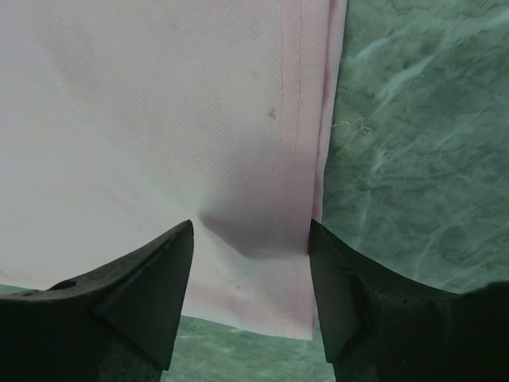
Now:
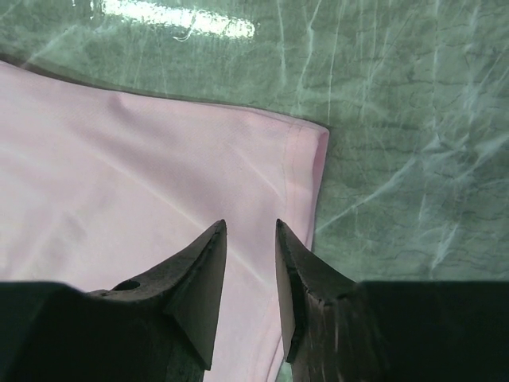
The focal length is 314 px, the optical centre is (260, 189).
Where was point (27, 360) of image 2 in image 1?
on the gripper
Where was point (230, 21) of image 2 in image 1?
out of view
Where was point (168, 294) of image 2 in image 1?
on the gripper
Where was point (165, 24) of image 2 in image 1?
out of view
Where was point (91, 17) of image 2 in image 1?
out of view
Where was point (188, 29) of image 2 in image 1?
out of view
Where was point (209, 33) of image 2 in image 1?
out of view
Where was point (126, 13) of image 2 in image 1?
out of view
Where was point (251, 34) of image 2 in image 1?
out of view
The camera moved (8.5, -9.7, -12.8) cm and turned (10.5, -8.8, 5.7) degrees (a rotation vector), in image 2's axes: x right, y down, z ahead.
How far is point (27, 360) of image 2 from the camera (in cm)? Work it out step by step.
Match in image 1: it moves with the camera, so can't triangulate
Estimated depth ≈ 3.0 cm
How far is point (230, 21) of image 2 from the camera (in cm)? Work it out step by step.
Match in image 1: out of view, so can't triangulate
Estimated depth ≈ 16.5 cm
